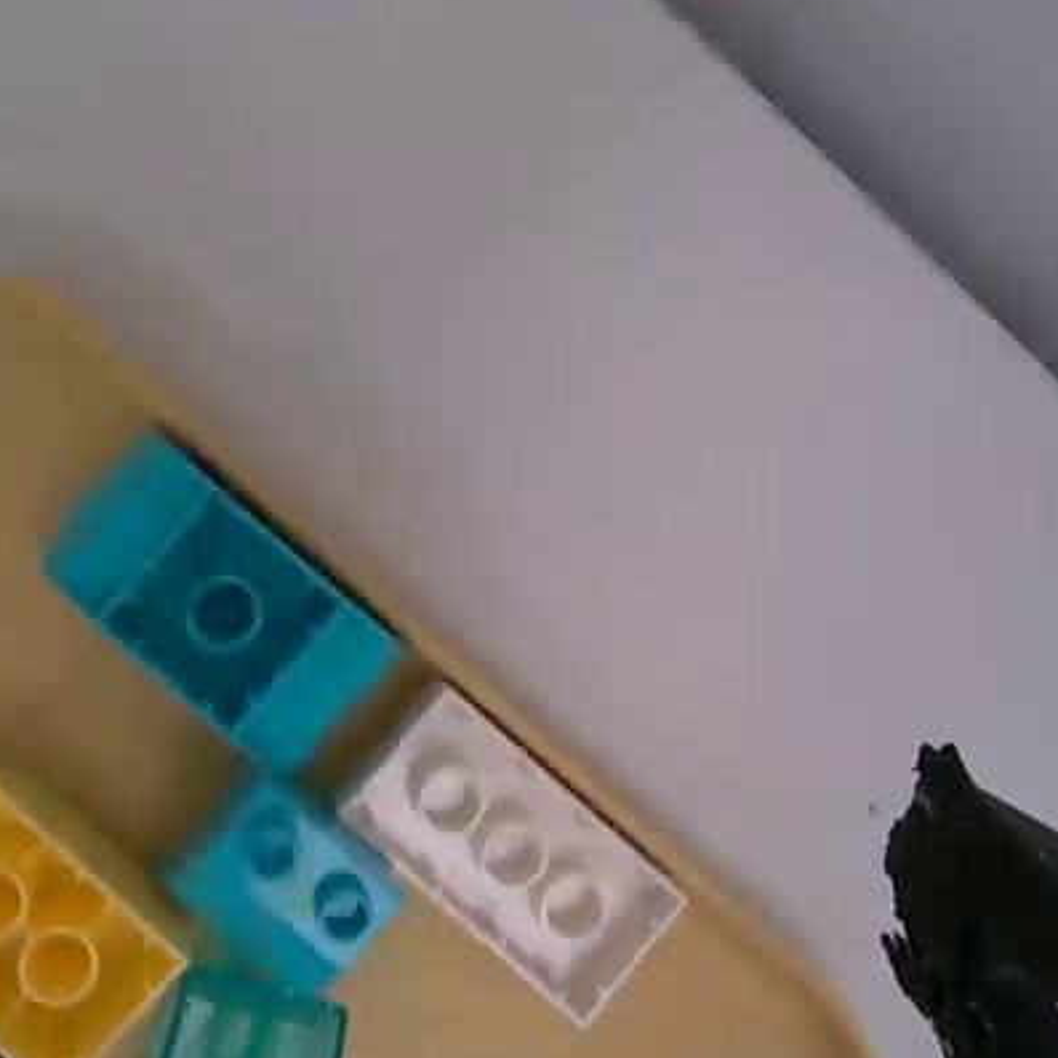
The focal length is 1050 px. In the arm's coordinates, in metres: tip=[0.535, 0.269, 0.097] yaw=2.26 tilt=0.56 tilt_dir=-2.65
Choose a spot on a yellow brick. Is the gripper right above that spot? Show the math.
Yellow brick: pixel (43, 936)
Where the gripper would land: (322, 697)
Gap right in the image: about -0.048 m
Gap up in the image: about -0.041 m
Image right, in the arm's axes = (cos(yaw), sin(yaw)) = (cos(2.26), sin(2.26)) = (-0.636, 0.772)
Image up, in the arm's axes = (-sin(yaw), cos(yaw)) = (-0.772, -0.636)
Move = gap right * image right + gap up * image up = -0.048 * (-0.636, 0.772) + (-0.041) * (-0.772, -0.636) = (0.062, -0.011) m
Goal = tip + move = (0.535, 0.269) + (0.062, -0.011) = (0.597, 0.258) m
Length of the move = sqrt(0.062^2 + (-0.011)^2) = 0.063 m
Lined up (within 0.02 m)? 0.063 >= 0.02, so no
